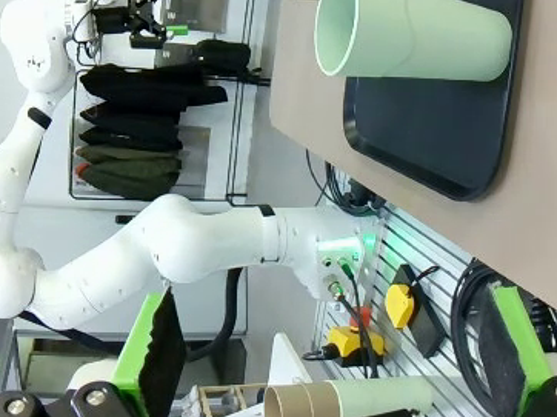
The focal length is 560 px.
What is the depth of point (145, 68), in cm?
387.4
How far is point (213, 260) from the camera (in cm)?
94.8
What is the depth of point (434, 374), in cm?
79.1
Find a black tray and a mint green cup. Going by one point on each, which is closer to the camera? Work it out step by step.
Black tray: pixel (431, 130), depth: about 59.3 cm
Mint green cup: pixel (380, 28), depth: about 40.9 cm
Depths: 40.9 < 59.3
Closer: mint green cup
